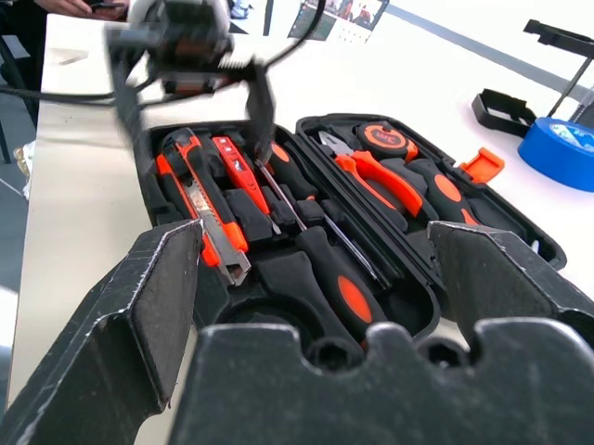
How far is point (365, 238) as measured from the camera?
0.852 feet

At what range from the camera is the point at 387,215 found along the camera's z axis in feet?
0.909

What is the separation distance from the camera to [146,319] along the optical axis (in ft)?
0.206

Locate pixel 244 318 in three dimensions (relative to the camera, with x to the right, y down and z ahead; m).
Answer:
(-0.028, 0.053, 0.196)

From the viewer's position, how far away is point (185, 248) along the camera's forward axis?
0.291 feet

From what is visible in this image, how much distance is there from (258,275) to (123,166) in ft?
0.545

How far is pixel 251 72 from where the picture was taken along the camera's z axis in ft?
0.849

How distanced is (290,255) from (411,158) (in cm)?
21.2

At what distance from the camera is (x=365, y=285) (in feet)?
0.761

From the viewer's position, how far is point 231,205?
0.845 feet

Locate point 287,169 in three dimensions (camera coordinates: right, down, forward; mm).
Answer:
(-7, -41, 301)

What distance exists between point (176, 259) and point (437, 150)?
1.148ft

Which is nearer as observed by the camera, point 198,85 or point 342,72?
point 198,85

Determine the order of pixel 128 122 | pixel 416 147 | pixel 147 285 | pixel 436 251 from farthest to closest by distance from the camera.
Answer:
pixel 416 147 → pixel 128 122 → pixel 436 251 → pixel 147 285

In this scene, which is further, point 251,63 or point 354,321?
point 251,63

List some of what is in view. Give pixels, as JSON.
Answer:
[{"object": "utility knife", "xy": [206, 214]}]

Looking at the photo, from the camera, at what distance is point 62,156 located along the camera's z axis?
0.296 m

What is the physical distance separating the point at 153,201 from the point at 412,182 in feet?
0.698
